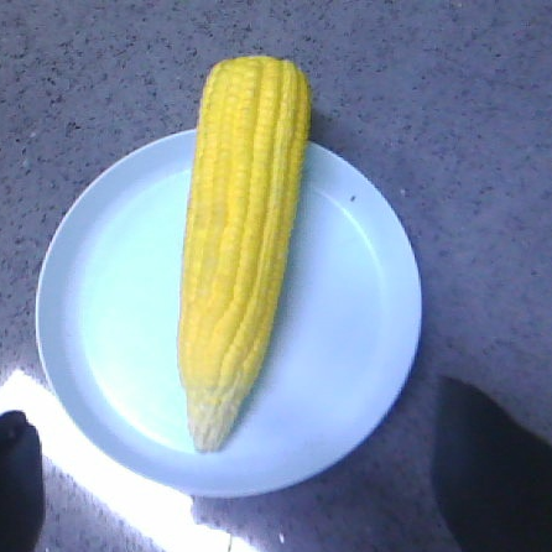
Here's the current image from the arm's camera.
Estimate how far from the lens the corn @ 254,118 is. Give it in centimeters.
Looks like 27.1 centimeters.
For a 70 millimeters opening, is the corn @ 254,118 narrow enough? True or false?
true
